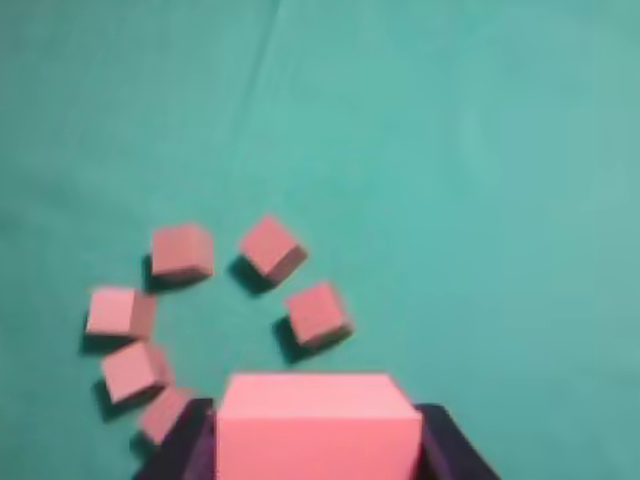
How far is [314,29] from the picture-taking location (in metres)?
0.53

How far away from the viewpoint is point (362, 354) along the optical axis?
44.6 centimetres

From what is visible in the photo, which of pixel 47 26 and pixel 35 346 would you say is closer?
pixel 35 346

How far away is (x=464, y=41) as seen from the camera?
19.52 inches

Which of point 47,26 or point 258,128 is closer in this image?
point 258,128

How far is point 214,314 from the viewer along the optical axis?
18.84 inches

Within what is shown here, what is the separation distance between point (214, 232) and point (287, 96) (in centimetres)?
11.3

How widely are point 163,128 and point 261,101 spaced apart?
0.08m

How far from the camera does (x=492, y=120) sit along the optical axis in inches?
18.53

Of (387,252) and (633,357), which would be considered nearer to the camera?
(633,357)

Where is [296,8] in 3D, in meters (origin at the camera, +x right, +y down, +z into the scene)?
(-0.018, -0.176, 0.543)

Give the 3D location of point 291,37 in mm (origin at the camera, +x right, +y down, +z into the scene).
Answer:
(-21, -152, 535)

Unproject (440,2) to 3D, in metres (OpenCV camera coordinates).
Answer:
(0.085, -0.169, 0.511)

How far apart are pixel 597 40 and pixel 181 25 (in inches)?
12.17

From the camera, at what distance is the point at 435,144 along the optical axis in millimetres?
476

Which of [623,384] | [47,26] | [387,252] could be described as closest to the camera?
[623,384]

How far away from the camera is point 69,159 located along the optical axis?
556 mm

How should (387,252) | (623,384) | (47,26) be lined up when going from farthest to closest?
(47,26) > (387,252) > (623,384)

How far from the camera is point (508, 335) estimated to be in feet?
1.40

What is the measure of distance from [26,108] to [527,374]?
43.9 centimetres

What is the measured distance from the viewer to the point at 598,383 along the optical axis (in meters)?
0.40

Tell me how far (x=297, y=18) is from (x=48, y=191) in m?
0.23

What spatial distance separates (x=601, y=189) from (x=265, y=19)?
0.28 meters
